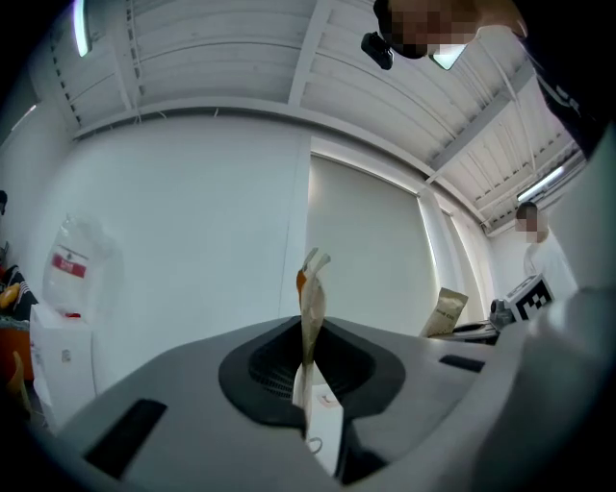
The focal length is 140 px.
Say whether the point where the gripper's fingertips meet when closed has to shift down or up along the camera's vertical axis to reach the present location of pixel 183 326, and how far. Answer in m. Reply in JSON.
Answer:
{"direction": "down", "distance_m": 0.275}

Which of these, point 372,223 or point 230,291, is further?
point 372,223

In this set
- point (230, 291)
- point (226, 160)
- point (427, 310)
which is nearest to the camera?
point (230, 291)

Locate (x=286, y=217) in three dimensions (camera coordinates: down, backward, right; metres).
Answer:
(-0.152, -0.760, -0.118)

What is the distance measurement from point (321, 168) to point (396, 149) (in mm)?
925

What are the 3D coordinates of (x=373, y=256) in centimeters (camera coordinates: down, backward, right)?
(7.8, -106.9, 50.8)

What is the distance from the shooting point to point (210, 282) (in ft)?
1.768

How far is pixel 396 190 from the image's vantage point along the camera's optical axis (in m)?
1.561

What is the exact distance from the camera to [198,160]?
74.2 cm

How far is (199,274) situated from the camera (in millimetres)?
536

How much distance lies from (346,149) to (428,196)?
1.296 meters

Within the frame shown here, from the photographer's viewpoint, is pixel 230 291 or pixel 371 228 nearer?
pixel 230 291

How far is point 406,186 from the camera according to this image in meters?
1.611

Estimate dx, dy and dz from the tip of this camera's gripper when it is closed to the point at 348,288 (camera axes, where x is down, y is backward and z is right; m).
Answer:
(0.225, -0.795, 0.255)

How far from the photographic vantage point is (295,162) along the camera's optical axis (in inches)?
37.64

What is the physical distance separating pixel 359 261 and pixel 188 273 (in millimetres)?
1014

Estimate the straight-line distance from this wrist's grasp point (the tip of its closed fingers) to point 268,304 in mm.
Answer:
532

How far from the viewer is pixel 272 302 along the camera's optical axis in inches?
22.94

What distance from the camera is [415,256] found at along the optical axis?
4.089ft

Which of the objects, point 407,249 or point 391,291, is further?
point 407,249

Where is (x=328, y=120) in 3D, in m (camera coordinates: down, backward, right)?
(-1.186, -1.109, 0.190)

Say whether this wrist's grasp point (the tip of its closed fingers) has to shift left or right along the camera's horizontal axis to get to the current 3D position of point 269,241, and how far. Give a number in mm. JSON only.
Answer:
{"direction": "left", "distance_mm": 192}

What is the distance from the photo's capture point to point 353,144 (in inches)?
52.75

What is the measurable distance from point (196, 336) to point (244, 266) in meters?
0.362

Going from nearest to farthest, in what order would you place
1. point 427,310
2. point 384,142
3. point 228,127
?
point 228,127 < point 427,310 < point 384,142

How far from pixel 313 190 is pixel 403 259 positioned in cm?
100.0

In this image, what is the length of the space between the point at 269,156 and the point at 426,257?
5.834 ft
